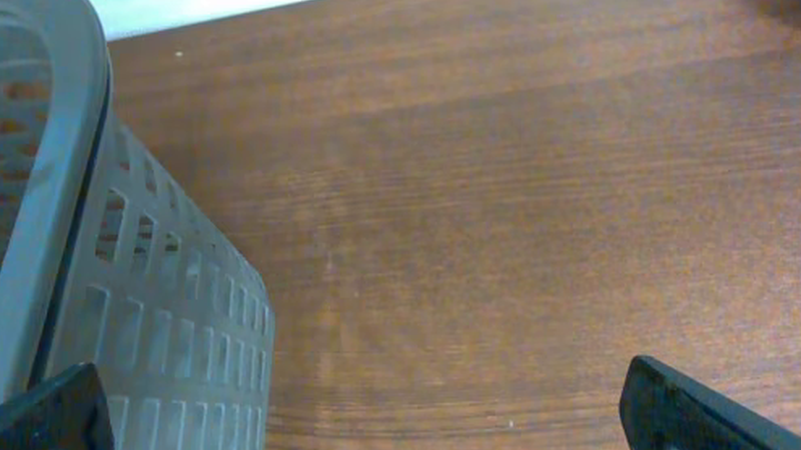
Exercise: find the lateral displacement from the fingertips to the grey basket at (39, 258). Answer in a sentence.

Seen from the wrist camera, the grey basket is offset from the fingertips by 88 mm left.

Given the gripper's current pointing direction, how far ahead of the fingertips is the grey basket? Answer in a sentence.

The gripper's remaining advance to be level with the grey basket is 50 mm.

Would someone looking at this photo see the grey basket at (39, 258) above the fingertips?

Yes.

